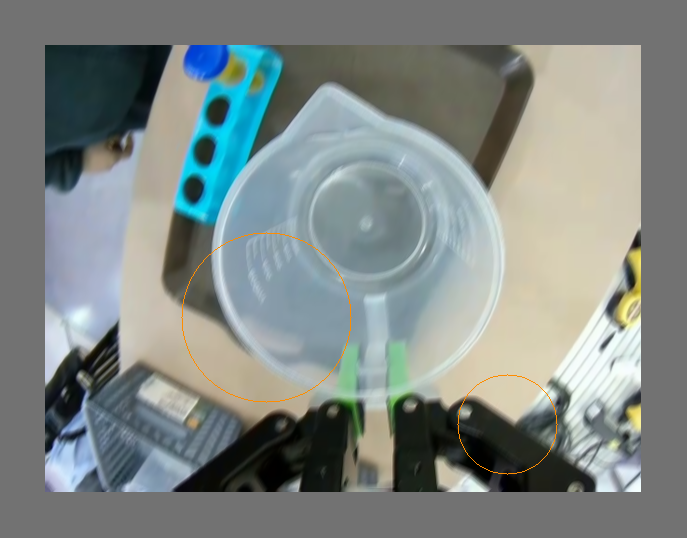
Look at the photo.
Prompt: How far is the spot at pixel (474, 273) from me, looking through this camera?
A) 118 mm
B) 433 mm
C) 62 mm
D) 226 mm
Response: A

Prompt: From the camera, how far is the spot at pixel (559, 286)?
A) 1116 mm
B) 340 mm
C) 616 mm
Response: B

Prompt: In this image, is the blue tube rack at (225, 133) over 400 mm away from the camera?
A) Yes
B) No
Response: B

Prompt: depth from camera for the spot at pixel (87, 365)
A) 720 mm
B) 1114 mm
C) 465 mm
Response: B

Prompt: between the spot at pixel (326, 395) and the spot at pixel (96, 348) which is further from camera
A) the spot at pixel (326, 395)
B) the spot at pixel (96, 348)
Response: B

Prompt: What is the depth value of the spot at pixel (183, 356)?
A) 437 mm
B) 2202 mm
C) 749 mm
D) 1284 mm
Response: A

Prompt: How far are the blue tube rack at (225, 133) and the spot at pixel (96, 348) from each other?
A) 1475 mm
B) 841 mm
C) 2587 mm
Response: A

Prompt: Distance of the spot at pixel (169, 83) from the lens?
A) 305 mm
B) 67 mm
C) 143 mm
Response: A

